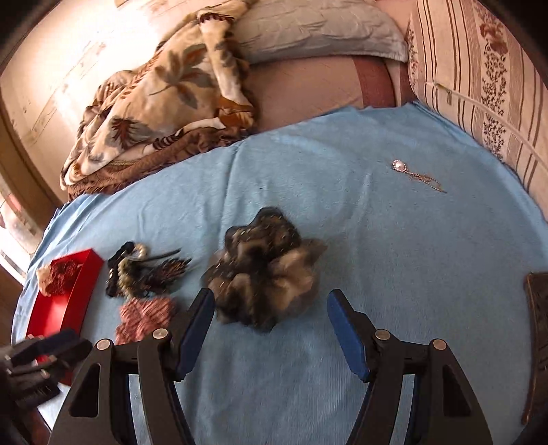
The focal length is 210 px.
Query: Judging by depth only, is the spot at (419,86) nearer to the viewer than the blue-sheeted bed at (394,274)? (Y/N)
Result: N
